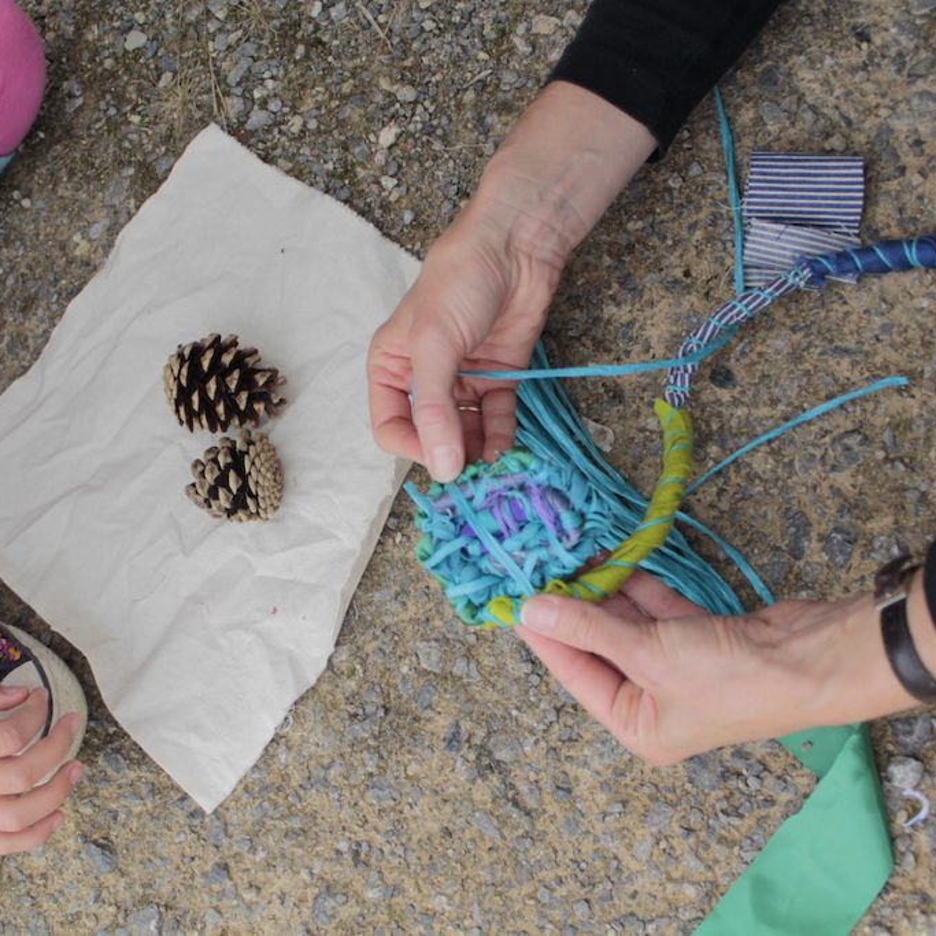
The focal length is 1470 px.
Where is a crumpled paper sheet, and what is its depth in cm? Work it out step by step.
Position in the image: (129, 463)
Edges: (141, 744), (247, 155)
Span in pixels = √((247 − 141)² + (744 − 155)²) = 598 px
Actual span ≈ 31.4 cm
Distance = focal length × actual span / span in pixels = 1470 × 31.4 / 598 = 77.2 cm
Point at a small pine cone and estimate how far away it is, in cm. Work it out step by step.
Position in the image: (221, 385)
Edges: (163, 373), (282, 398)
Span in pixels = √((282 − 163)² + (398 − 373)²) = 122 px
Actual span ≈ 6.1 cm
Distance = focal length × actual span / span in pixels = 1470 × 6.1 / 122 = 73.5 cm
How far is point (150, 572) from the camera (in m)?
0.764
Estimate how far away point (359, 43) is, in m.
0.794
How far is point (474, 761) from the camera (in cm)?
72.2
